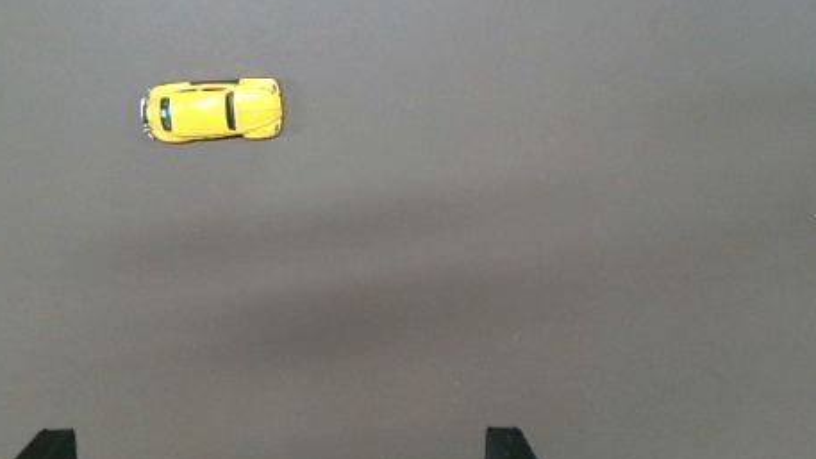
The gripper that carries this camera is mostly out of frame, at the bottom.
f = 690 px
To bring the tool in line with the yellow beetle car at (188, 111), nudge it left.
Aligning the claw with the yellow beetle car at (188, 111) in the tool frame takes 0.097 meters left and 0.080 meters up.
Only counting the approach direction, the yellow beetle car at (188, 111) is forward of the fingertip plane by 0.377 meters.
